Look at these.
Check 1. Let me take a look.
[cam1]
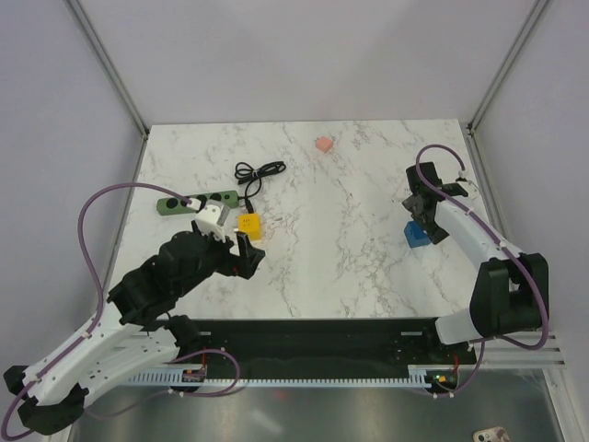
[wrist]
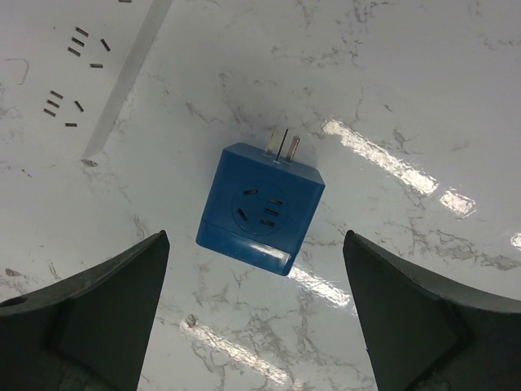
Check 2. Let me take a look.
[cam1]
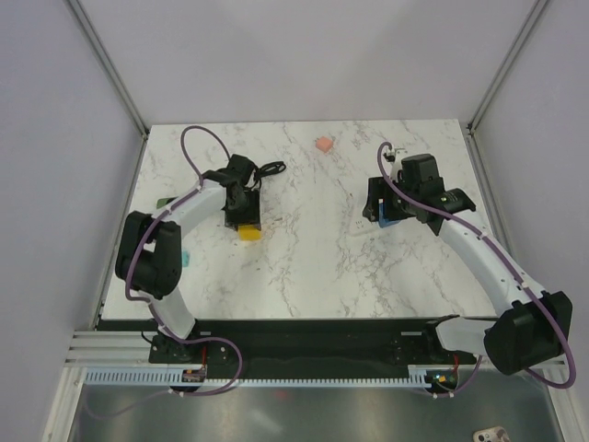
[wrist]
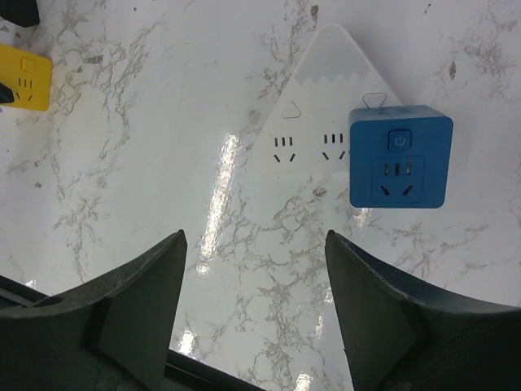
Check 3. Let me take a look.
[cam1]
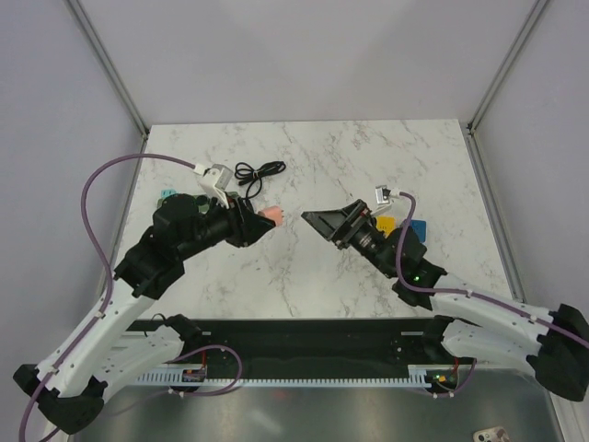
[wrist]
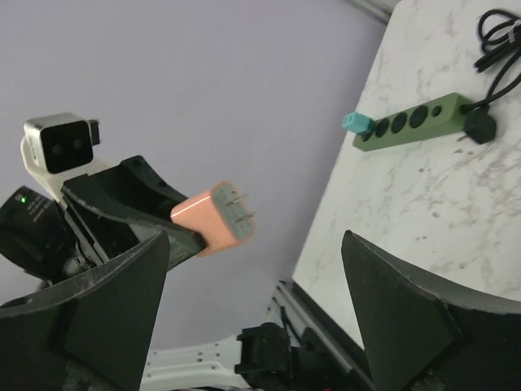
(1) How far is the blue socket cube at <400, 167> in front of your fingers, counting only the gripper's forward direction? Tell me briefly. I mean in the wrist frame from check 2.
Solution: Around 6.2 centimeters to go.
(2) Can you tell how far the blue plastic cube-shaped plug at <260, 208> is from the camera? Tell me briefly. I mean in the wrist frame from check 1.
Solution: Somewhere near 17.5 centimeters.
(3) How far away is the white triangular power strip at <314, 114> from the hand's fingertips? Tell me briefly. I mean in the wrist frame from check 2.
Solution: That's about 14.7 centimeters.
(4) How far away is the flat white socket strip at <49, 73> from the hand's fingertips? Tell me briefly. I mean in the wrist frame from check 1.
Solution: Estimated at 16.5 centimeters.
